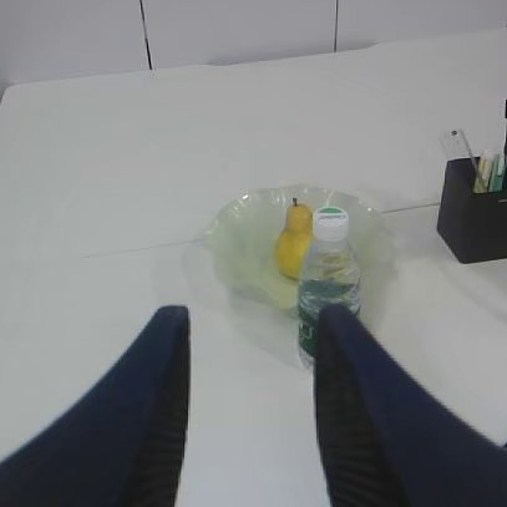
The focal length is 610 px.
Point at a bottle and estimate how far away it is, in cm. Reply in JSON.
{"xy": [329, 273], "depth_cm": 54.4}
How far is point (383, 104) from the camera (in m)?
1.103
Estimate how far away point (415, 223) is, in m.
0.806
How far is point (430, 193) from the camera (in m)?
0.861
